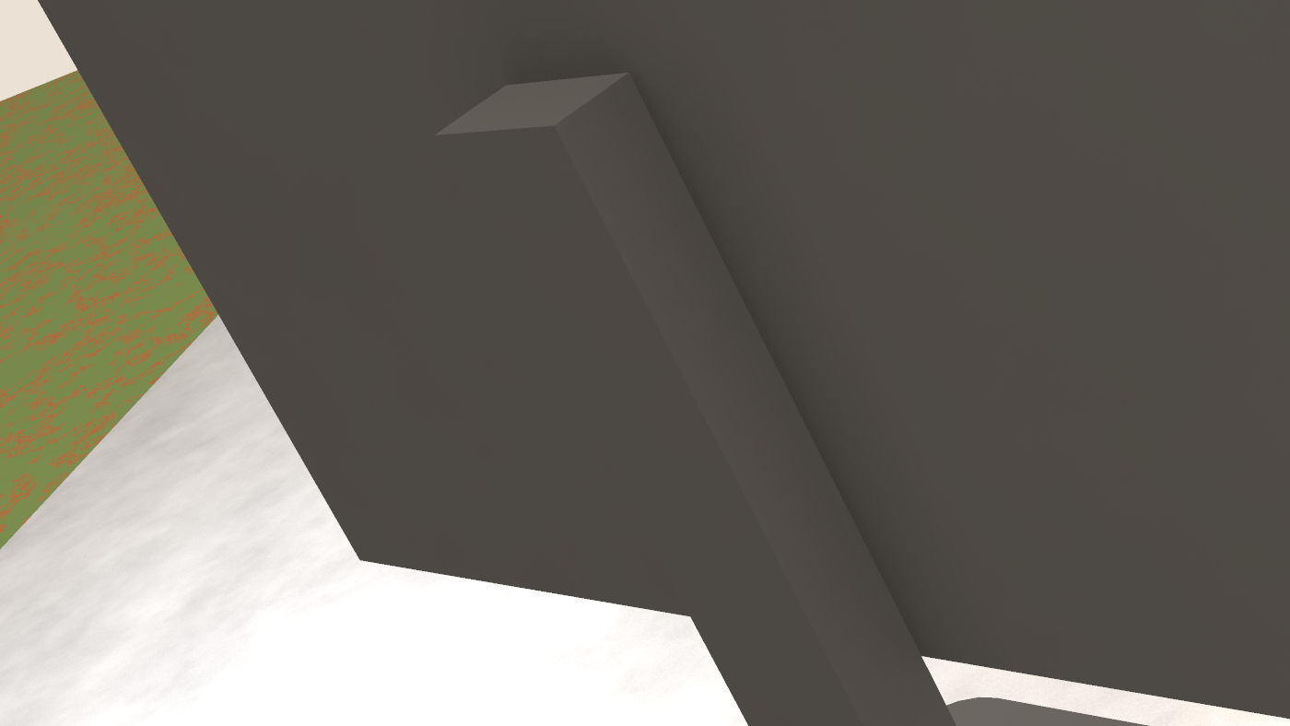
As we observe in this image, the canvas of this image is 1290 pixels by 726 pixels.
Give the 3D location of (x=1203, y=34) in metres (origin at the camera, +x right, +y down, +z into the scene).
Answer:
(0.104, -0.061, 0.522)

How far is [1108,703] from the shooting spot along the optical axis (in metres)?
0.878

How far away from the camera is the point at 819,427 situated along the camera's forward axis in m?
0.701

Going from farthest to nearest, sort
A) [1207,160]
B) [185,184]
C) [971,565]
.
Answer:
[185,184]
[971,565]
[1207,160]

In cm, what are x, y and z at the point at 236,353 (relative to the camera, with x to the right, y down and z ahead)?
(-24.3, -0.6, 167.4)

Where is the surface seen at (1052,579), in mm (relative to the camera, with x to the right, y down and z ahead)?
(96, 51, 664)

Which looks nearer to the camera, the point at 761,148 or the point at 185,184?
the point at 761,148

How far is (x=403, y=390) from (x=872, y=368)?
0.779 feet

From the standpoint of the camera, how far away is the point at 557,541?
0.849m

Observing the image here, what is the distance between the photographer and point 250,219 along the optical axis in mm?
879

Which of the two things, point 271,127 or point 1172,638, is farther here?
point 271,127

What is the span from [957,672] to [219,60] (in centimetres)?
31.9

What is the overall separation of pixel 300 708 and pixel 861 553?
0.500m

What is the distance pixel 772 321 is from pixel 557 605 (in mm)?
465

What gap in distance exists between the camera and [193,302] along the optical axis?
4.562 m

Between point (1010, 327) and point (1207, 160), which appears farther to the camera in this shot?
point (1010, 327)

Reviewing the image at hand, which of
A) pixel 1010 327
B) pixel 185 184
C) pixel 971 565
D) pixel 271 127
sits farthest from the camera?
pixel 185 184

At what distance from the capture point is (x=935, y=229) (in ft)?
2.029

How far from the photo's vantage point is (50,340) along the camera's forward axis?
15.671ft

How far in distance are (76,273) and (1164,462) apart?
4.670 metres

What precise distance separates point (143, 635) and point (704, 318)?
2.303 feet

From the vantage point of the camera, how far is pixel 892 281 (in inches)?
25.27

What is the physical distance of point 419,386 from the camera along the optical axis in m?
0.858
